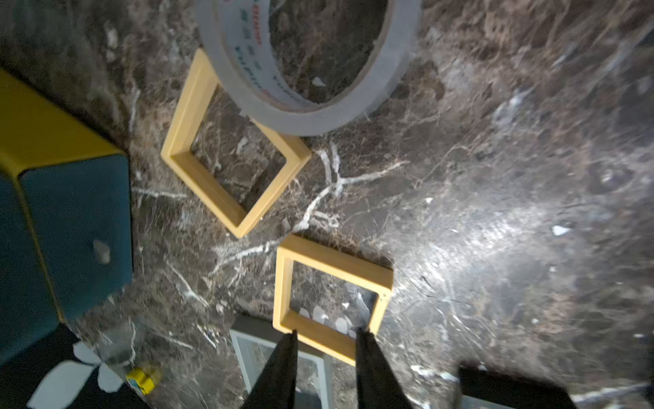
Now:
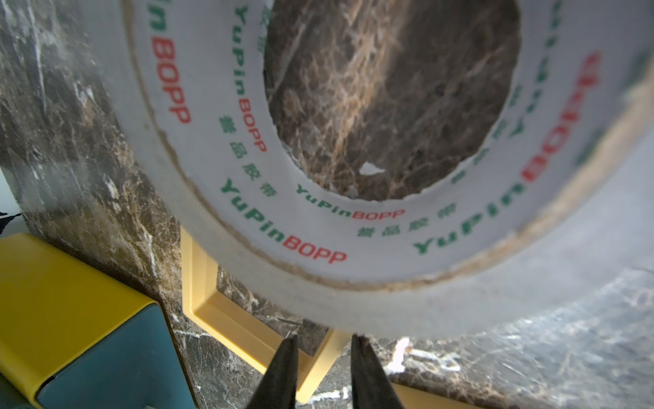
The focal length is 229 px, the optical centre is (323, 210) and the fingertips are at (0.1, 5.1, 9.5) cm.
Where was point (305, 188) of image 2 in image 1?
[278, 79]
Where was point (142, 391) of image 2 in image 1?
[96, 225]
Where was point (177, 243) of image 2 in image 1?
[163, 104]
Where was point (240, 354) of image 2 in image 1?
[203, 195]
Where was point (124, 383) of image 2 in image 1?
[85, 208]
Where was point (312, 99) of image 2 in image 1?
[296, 24]
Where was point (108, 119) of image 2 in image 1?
out of view
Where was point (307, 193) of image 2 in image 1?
[278, 82]
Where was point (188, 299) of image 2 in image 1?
[171, 144]
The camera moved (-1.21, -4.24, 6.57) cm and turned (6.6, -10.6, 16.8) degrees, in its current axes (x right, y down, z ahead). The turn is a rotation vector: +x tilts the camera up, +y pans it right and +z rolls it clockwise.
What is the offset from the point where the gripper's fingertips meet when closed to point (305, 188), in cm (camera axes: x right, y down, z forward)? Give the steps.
Same point in image 1: (278, 79)
Lens distortion: small, but non-square pixels can throw off triangulation
Depth ≈ 8.3 cm
Right of the camera = (x − centre x) × depth / focal length = (305 − 323) × 8.3 / 229 = -0.7 cm
Down from the camera = (y − centre y) × depth / focal length = (188 − 210) × 8.3 / 229 = -0.8 cm
Offset = (right, down, depth) − fingertips = (-0.7, -0.8, 8.3) − (0.1, 5.1, 9.5) = (-0.8, -5.9, -1.2) cm
Would closing now pinch that exact spot? no
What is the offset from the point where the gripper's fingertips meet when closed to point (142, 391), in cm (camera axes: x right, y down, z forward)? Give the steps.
Same point in image 1: (96, 225)
Lens distortion: small, but non-square pixels can throw off triangulation
Depth ≈ 19.0 cm
Right of the camera ≈ -15.1 cm
Down from the camera ≈ 14.1 cm
Offset = (right, down, depth) − fingertips = (-15.1, 14.1, 19.0) − (0.1, 5.1, 9.5) = (-15.2, 9.0, 9.5) cm
Would closing now pinch that exact spot? no
